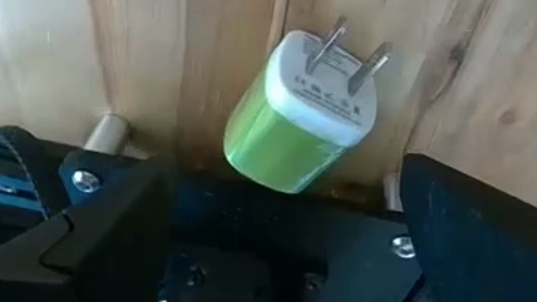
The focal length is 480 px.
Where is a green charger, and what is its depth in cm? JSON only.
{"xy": [299, 115], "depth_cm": 11.7}
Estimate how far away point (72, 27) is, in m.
0.150
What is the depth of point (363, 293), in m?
0.176
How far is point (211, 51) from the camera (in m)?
0.147
